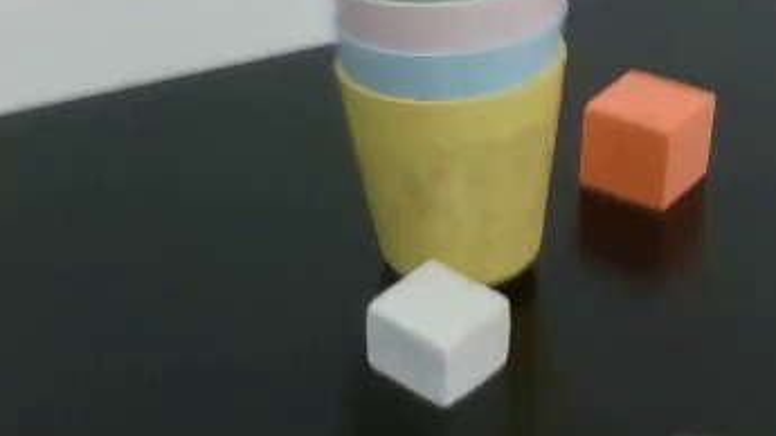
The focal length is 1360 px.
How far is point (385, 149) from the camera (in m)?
0.48
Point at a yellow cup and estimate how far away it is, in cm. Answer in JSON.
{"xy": [455, 171], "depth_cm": 46.7}
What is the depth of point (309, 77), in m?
0.66
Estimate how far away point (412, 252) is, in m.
0.50
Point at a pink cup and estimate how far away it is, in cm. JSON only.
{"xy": [507, 16], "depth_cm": 42.7}
